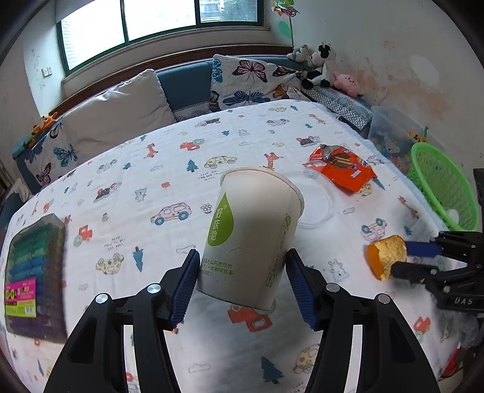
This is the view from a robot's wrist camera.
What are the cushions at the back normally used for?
Leaning or resting on

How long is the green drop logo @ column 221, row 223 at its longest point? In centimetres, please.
2.6

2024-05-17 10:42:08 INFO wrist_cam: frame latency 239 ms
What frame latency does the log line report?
The log line reports a frame latency of 239 ms.

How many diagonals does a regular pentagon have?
A regular pentagon has five diagonals.

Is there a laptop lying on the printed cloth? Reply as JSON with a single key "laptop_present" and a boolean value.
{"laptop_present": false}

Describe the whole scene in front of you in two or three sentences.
A white cloth printed with cars, animals and trees covers the surface in front of you, with a pale cylindrical container in the middle between black gripper fingers. An orange-red packet, a small orange-yellow item and a multicoloured pack also lie on the cloth, and another black gripper is at the right. Behind them are patterned cushions, a few soft toys and a window.

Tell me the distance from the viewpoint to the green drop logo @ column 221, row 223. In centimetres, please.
11.0

